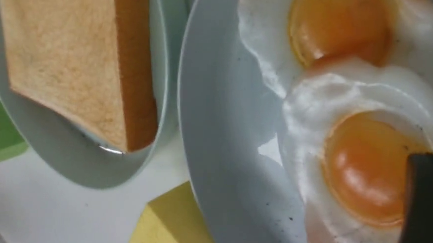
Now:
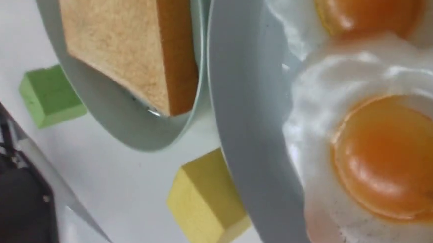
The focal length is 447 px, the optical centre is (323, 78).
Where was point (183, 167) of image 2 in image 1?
[149, 204]
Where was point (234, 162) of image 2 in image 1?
[202, 196]
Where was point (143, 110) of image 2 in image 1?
[94, 147]
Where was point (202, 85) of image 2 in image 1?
[167, 119]
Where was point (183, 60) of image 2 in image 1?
[145, 95]
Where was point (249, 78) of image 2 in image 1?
[217, 111]
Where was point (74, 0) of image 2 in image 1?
[21, 35]
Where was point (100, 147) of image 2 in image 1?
[42, 189]
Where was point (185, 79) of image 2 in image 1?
[147, 114]
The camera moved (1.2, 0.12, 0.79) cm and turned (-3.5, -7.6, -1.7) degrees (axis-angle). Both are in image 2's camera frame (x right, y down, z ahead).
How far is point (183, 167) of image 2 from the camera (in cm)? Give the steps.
Same point in image 1: (149, 204)
Lens distortion: small
With the camera's turn undone = (149, 204) rotated by (3.5, 7.6, 1.7) degrees = (213, 166)
Parallax in x = 213 - 183 = 30 px
Pixels from centre = 213 - 323 = -110 px
Depth = (focal length × move right - pixels from centre × move ahead) / parallax = (447 × 1.2 - (-110) × 0.79) / 30 = (536.4 - (-86.9)) / 30 = 623.3 / 30 = 20.8 cm
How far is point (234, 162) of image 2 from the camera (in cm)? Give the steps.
Same point in image 1: (202, 196)
Lens distortion: small
With the camera's turn undone = (202, 196) rotated by (3.5, 7.6, 1.7) degrees = (262, 162)
Parallax in x = 262 - 234 = 28 px
Pixels from centre = 262 - 323 = -61 px
Depth = (focal length × move right - pixels from centre × move ahead) / parallax = (447 × 1.2 - (-61) × 0.79) / 28 = (536.4 - (-48.19)) / 28 = 584.59 / 28 = 20.9 cm
